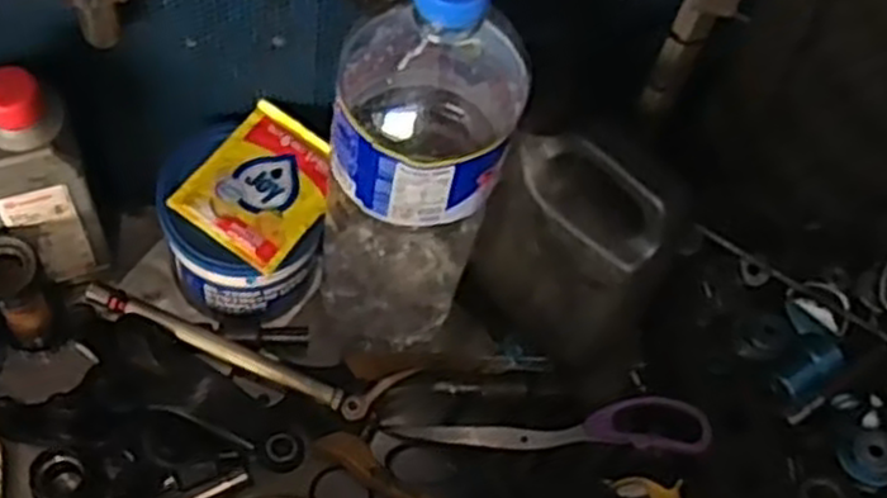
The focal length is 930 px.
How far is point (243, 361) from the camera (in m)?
0.60
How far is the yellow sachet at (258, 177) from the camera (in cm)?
57.5
